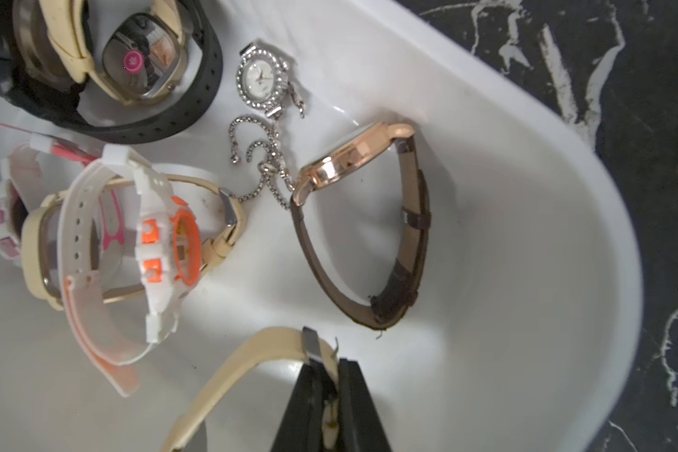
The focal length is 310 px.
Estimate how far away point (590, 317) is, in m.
0.078
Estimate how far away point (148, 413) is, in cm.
13.2
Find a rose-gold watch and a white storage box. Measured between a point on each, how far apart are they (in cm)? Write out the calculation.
Rose-gold watch: pixel (378, 316), depth ≈ 12.7 cm
White storage box: pixel (0, 364), depth ≈ 11.2 cm
Difference in the image plane ≈ 13.9 cm
Depth difference = 12.7 - 11.2 = 1.5 cm
Total distance = √(difference in the image plane² + depth difference²) = √(13.9² + 1.5²) = 14.0 cm
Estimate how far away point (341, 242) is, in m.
0.143
